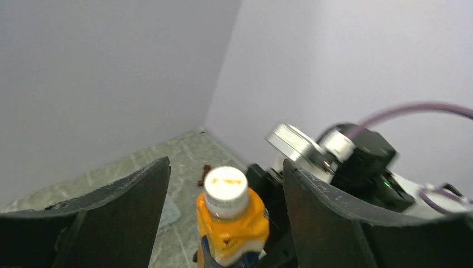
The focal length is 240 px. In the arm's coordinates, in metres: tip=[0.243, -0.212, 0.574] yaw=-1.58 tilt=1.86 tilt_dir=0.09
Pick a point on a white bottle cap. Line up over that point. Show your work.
White bottle cap: pixel (225, 181)
Going straight down, the gripper lands at: (217, 186)
Offset right in the picture ~ 0.005 m
Offset up in the picture ~ 0.004 m
Picture right, in the arm's axes = (cos(yaw), sin(yaw)) = (cos(-1.58), sin(-1.58)) = (-0.009, -1.000)
Picture up, in the arm's axes = (-sin(yaw), cos(yaw)) = (1.000, -0.009)
Move = offset right * picture right + offset up * picture up = 0.005 * (-0.009, -1.000) + 0.004 * (1.000, -0.009) = (0.004, -0.005) m
Target = tip + move = (0.243, -0.212) + (0.004, -0.005) = (0.247, -0.217) m
Distance to move = sqrt(0.004**2 + (-0.005)**2) = 0.006 m
Lined up already (within 0.02 m)? 0.006 < 0.02, so yes
